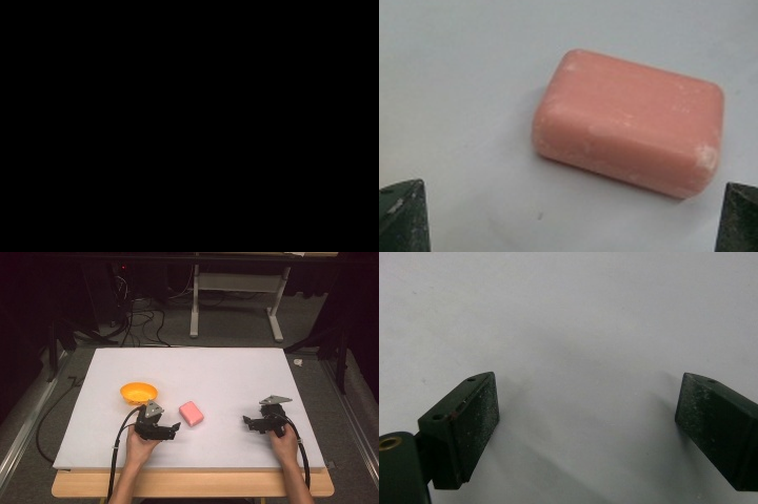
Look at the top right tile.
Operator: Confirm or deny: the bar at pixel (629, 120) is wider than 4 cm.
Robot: Yes
